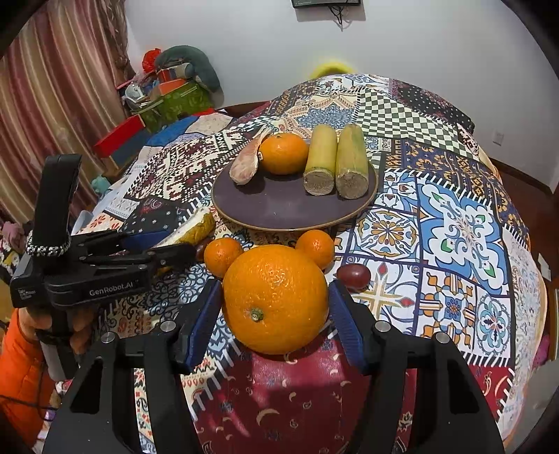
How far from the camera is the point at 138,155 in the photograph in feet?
2.797

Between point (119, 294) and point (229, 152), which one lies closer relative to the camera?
point (119, 294)

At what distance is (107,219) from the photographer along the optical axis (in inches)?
12.92

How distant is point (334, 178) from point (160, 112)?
1.559m

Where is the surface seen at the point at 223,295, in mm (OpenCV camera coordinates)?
(-29, 37, 118)

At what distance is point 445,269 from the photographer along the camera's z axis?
0.138 metres

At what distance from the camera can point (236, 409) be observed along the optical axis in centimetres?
10.3

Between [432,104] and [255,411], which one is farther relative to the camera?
[432,104]

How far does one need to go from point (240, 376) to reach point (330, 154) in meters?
0.230

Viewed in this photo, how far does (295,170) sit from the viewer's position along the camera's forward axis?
253 millimetres

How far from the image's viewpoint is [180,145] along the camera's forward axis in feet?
1.283

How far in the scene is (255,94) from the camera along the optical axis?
137.1 cm

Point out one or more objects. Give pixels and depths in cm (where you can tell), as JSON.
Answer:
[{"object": "dark plate", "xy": [280, 206], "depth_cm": 23.1}, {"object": "small dark red fruit", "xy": [354, 276], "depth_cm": 14.6}, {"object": "wedge", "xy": [196, 229], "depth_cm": 20.1}, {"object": "orange sleeve", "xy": [21, 349]}, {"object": "patchwork tablecloth", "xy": [454, 224], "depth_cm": 16.4}]

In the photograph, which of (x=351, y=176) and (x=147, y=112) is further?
(x=147, y=112)

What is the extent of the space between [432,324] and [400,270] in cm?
5.3

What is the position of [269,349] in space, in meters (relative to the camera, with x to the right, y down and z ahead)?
(-0.002, 0.065, 0.106)

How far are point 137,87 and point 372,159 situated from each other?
6.357 feet

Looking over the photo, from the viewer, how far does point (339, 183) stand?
0.668 ft
